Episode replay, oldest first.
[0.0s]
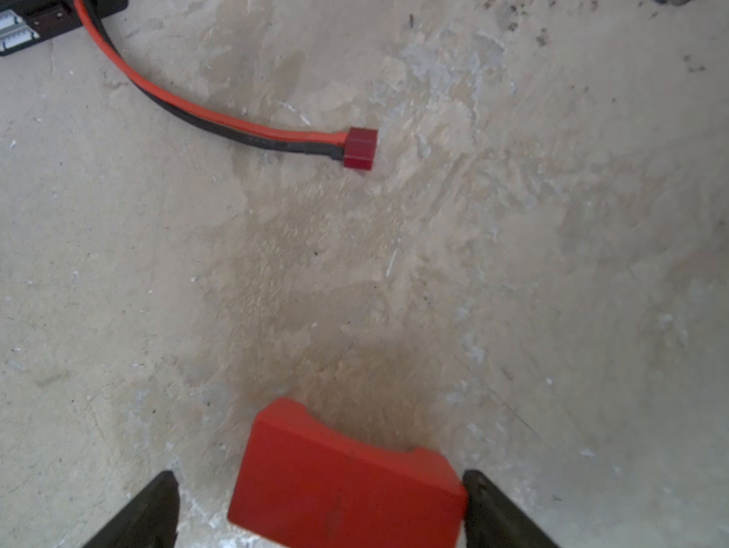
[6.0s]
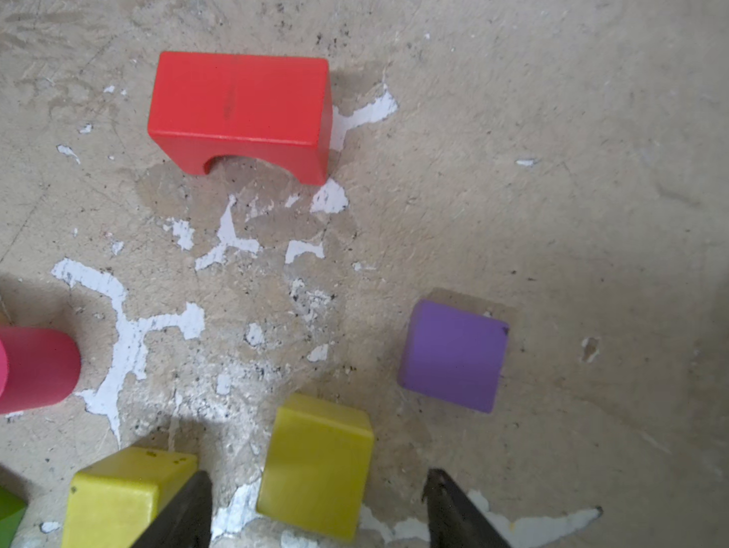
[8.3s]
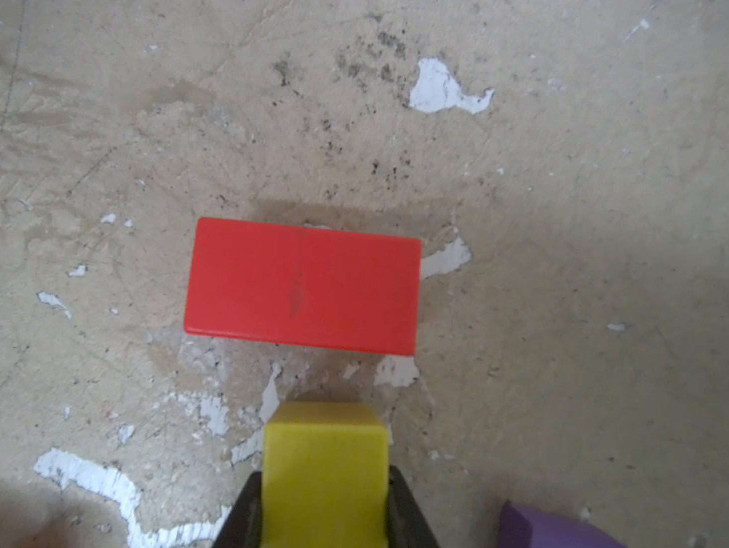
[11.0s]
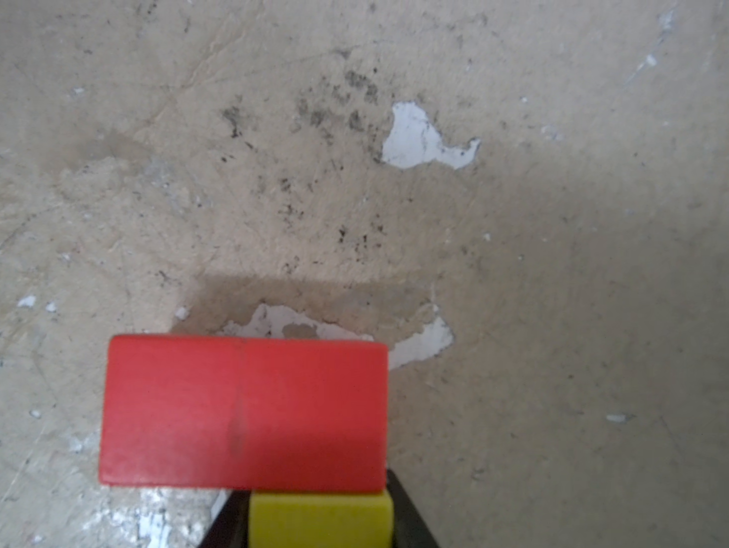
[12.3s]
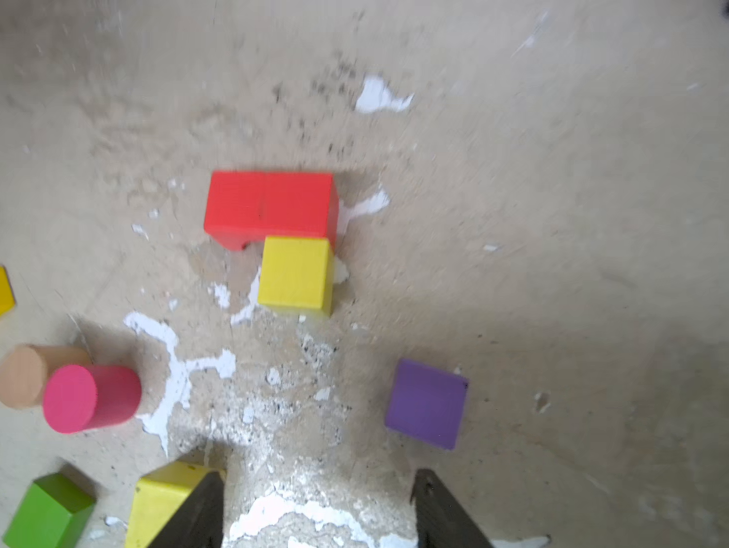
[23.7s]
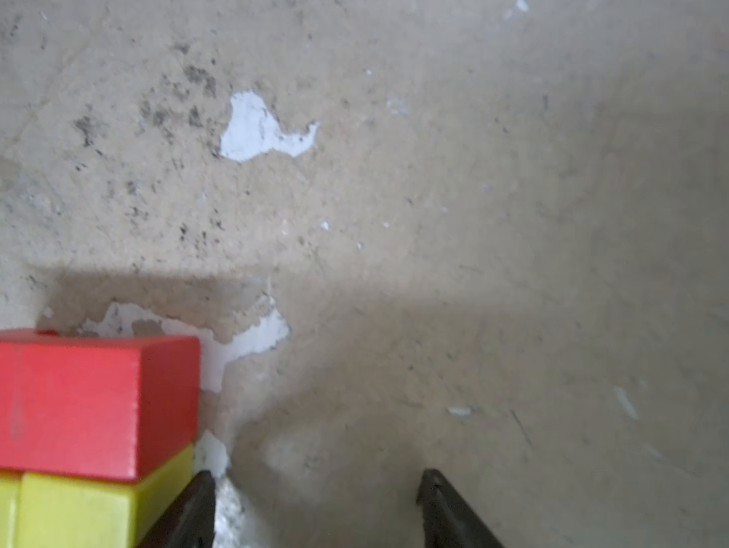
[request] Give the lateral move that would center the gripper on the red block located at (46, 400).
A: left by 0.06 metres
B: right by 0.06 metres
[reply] A
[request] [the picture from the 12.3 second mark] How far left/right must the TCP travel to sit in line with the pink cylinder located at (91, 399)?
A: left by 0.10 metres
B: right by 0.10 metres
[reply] A
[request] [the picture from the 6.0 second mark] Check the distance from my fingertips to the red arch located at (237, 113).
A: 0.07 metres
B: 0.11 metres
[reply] B
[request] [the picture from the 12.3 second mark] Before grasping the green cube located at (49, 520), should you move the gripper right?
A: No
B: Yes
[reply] A
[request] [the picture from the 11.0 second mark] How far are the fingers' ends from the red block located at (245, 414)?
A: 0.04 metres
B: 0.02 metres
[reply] A
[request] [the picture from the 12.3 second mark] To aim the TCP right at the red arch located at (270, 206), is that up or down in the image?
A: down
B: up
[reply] B
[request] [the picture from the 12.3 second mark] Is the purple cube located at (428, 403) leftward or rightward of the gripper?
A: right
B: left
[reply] A
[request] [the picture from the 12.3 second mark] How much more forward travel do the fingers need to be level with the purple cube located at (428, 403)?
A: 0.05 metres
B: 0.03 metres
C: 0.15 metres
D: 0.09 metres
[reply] A
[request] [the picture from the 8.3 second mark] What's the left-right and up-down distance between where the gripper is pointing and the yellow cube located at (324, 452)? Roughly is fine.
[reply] Right by 0.00 metres, then up by 0.02 metres.
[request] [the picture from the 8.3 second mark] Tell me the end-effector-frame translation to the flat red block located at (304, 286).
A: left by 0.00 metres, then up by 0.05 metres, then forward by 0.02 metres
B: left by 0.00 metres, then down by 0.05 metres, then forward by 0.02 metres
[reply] A
